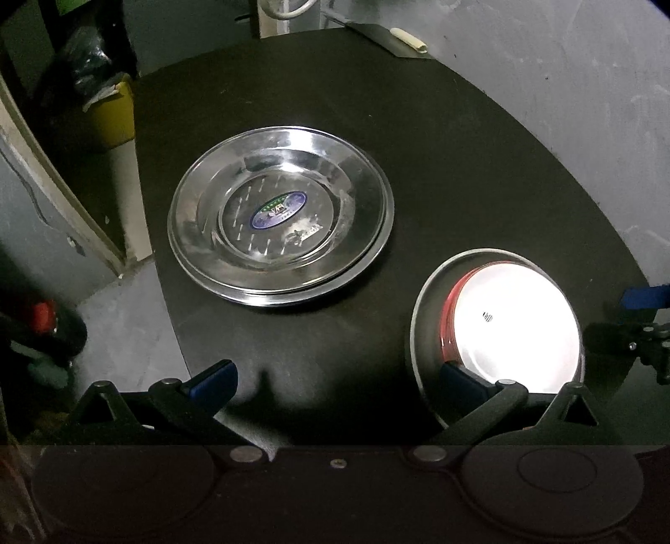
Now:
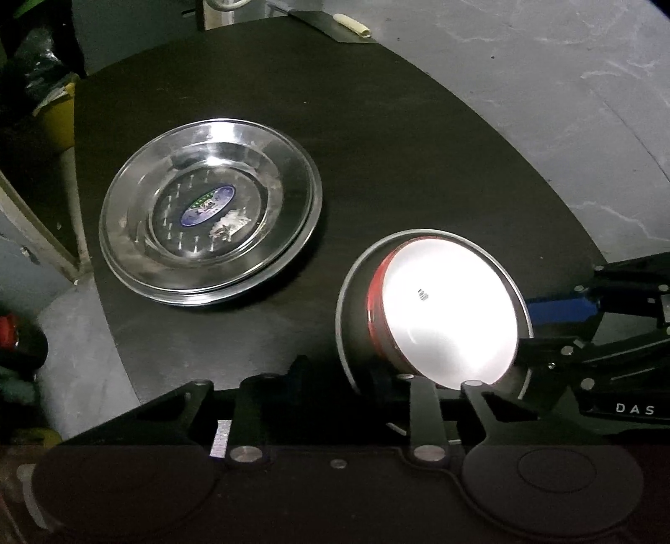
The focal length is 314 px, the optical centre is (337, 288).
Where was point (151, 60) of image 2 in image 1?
[211, 63]
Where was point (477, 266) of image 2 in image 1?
[539, 285]
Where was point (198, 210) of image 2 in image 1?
[269, 214]
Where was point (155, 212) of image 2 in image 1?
[225, 211]
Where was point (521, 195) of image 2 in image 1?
[573, 218]
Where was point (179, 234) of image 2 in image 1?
[250, 235]
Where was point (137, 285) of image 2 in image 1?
[206, 281]
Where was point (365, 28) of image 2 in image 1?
[422, 44]
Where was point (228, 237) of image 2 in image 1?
[300, 243]
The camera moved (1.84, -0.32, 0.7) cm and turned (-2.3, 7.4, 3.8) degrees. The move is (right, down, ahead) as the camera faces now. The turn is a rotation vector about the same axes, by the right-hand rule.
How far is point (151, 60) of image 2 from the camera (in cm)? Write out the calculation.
In image 1: (211, 63)
Lens distortion: too large to triangulate
Depth ≈ 31.8 cm
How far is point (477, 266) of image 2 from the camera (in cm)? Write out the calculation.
In image 1: (539, 285)
Lens distortion: too large to triangulate
Depth ≈ 16.9 cm
